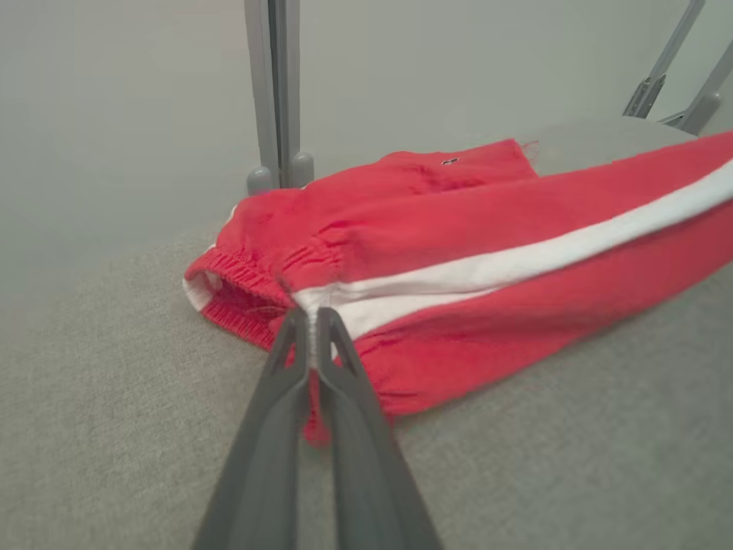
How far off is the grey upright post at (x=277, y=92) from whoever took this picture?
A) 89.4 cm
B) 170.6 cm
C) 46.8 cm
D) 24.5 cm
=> C)
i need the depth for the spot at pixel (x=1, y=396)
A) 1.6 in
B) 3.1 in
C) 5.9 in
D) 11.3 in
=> C)
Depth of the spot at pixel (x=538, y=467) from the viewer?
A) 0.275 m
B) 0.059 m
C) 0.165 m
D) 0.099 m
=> C)
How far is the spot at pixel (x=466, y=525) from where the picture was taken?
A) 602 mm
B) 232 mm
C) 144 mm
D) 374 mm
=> C)
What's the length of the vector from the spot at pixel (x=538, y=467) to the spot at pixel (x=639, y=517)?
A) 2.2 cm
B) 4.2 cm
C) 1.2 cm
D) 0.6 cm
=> B)
